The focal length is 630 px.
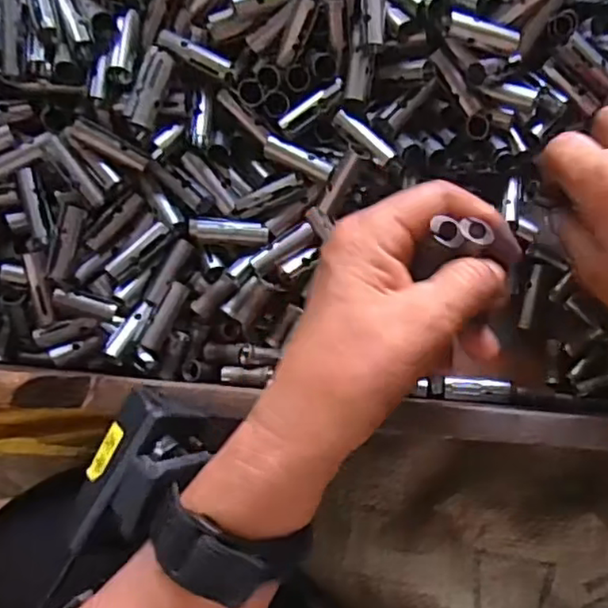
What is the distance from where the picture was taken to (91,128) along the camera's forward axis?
1.098ft

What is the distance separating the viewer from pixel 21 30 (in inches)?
13.29

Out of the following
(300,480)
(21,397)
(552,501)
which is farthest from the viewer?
(552,501)

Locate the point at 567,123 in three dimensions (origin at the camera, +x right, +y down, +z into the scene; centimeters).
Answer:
(14.6, -10.0, 33.8)

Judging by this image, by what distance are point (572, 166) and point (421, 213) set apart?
7.5cm

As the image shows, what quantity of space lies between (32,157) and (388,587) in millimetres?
293

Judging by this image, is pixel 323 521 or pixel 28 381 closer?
pixel 28 381

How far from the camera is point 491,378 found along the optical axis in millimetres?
339

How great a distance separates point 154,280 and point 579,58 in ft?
0.817

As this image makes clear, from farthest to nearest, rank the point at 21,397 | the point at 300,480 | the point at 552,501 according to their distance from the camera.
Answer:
the point at 552,501 → the point at 21,397 → the point at 300,480

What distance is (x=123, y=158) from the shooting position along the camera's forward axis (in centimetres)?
33.9

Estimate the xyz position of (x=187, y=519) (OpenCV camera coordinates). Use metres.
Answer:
(-0.043, 0.081, 0.239)

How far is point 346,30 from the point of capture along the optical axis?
1.048ft

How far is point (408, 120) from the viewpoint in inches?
12.92

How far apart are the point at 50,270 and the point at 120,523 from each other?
142 mm

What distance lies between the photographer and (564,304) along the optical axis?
1.100ft

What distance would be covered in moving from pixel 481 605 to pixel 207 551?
182 millimetres

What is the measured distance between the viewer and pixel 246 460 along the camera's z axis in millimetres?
235

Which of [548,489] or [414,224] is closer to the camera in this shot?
[414,224]

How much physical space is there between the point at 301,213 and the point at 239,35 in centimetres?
9.3

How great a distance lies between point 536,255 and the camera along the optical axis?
0.339 meters

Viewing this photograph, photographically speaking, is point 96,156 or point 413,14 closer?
point 413,14

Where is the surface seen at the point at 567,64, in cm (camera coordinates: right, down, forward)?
(13.7, -12.4, 32.0)
